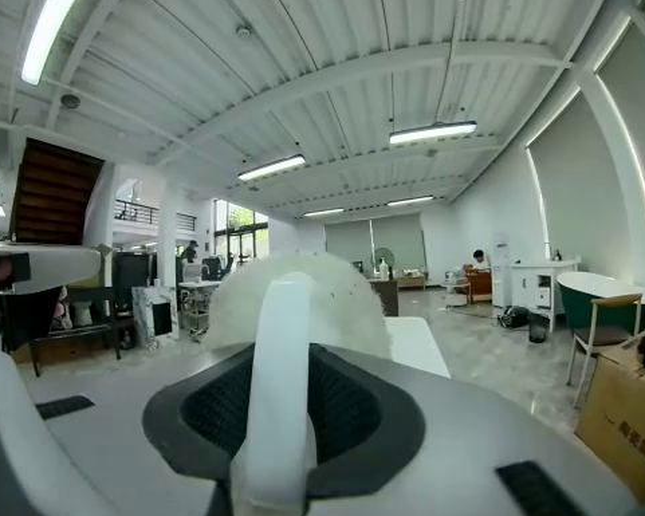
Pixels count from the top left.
**Question:** How far does the camera sit from the spot at (343, 78), in m?
**Answer:** 1.52 meters

**Question:** Work out whether the spot at (160, 105) or the spot at (117, 107) is the more distant one.
**Answer:** the spot at (160, 105)

**Question:** Tell me which of the spot at (169, 204) and the spot at (113, 136) is more distant from the lens.
**Answer:** the spot at (169, 204)

